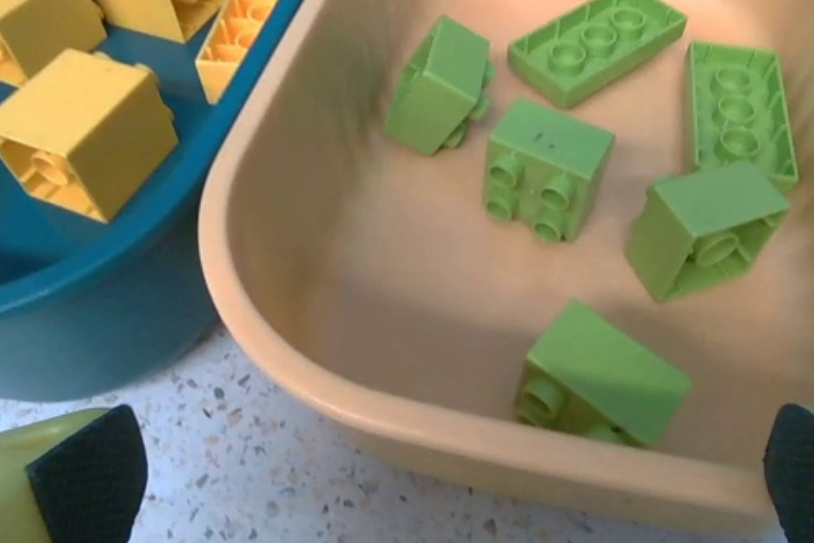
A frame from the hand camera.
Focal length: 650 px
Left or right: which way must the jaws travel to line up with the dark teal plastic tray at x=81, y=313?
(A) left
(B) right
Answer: (A) left
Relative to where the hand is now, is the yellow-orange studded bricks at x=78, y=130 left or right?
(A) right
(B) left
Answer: (B) left
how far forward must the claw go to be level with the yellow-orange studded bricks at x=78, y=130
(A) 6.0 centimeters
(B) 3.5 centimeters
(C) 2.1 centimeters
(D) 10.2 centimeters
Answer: (D) 10.2 centimeters
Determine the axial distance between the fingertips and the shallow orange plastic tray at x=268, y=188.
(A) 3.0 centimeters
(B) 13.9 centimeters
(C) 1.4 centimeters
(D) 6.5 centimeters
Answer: (D) 6.5 centimeters
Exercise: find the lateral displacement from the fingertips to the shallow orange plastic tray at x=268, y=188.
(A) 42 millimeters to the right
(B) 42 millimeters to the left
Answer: (B) 42 millimeters to the left
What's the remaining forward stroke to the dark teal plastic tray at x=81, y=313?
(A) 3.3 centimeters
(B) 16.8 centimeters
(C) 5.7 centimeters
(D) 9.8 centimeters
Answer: (A) 3.3 centimeters
